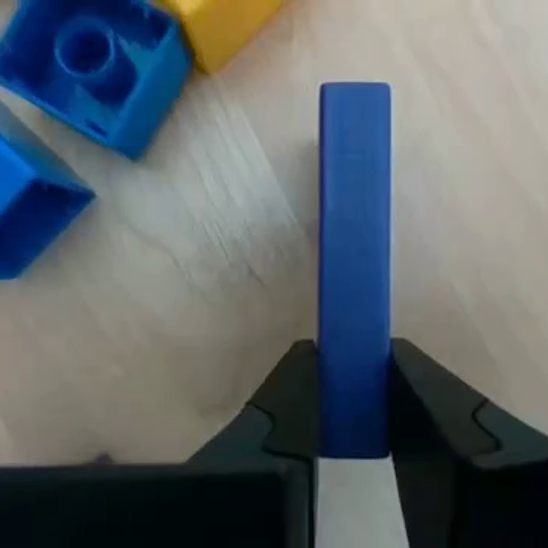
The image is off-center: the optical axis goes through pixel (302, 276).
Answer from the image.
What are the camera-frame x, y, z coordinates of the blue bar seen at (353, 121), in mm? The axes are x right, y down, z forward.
10, -30, 95
